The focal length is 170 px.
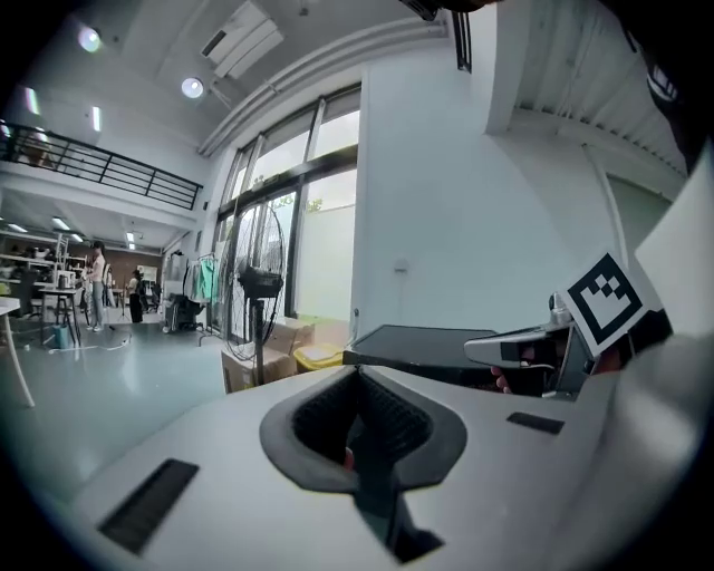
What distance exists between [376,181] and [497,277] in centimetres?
121.9

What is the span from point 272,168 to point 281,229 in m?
1.463

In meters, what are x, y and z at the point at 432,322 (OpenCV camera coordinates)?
(0.538, 0.291, 1.109)

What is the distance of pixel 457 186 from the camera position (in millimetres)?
1073

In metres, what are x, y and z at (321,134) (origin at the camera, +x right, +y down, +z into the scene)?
(-0.546, -2.374, 2.173)

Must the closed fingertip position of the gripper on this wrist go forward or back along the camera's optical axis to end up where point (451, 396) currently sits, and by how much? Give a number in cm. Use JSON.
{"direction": "back", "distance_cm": 4.7}

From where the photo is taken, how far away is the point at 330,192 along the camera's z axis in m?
1.951

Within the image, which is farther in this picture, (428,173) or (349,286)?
(349,286)

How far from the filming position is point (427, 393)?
0.068 meters

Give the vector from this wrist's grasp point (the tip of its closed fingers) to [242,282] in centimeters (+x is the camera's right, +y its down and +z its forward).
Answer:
(-58.4, -4.8, 65.6)

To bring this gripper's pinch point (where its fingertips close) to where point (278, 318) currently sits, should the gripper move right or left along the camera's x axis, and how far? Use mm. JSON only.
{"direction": "left", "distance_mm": 840}

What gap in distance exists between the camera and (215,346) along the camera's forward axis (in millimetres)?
2170

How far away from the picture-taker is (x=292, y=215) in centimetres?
208.6

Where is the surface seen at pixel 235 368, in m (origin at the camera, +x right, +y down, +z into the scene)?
(-0.912, 0.664, 1.041)

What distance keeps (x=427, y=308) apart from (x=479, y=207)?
83.3 centimetres

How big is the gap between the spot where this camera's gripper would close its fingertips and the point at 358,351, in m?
0.427

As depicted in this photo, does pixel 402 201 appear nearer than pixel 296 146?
Yes

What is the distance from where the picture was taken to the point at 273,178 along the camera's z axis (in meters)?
2.283

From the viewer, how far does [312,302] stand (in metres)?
1.913

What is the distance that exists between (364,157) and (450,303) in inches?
58.90

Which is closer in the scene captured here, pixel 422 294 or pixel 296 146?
pixel 422 294

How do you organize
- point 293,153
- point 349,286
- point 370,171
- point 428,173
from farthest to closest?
point 293,153 → point 349,286 → point 370,171 → point 428,173

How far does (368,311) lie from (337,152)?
2000 millimetres

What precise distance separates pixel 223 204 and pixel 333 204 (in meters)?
3.091

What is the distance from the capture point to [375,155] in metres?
1.366

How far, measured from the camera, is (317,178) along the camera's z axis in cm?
207.1

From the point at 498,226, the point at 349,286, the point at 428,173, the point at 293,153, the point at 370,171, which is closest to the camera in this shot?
the point at 498,226
